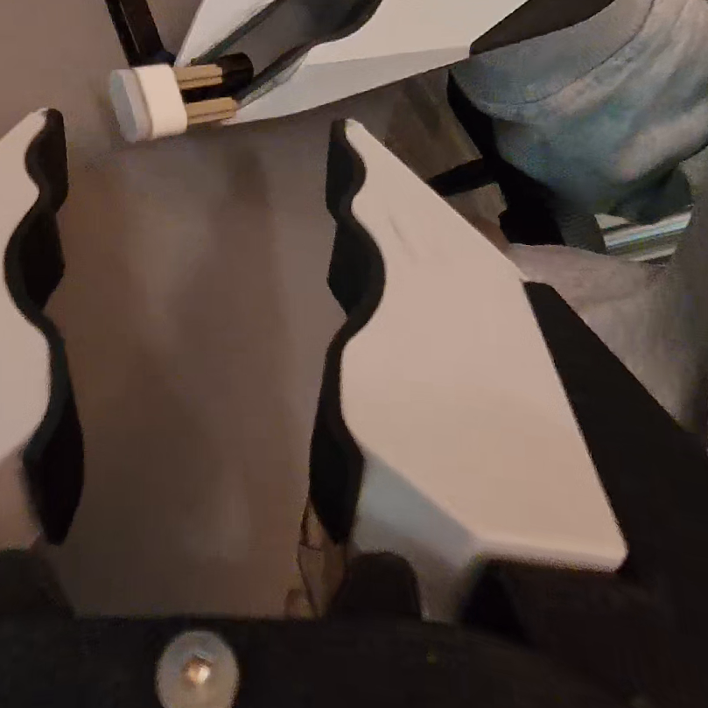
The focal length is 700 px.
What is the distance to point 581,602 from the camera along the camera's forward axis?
0.070 meters

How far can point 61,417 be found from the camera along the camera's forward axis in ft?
0.238

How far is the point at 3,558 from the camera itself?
0.197 feet

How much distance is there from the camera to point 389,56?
6.26 inches

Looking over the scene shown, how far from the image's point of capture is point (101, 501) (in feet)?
0.472

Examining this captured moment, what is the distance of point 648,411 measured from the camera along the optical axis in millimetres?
86

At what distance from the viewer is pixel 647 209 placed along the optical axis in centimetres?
40.8

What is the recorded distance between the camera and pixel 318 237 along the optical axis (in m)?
0.239
